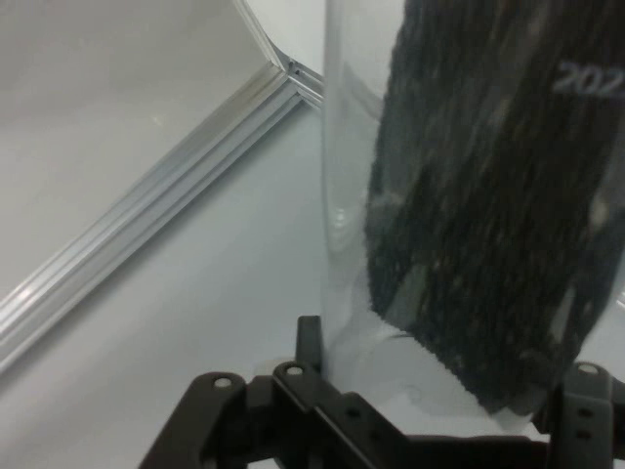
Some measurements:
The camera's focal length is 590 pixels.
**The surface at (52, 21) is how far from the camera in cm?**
119.6 cm.

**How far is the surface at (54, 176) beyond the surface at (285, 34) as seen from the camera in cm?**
43.4 cm.

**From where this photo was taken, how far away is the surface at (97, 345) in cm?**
88.8 cm.

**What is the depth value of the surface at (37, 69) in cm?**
122.7 cm.

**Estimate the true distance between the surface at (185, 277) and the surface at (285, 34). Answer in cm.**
39.5 cm.

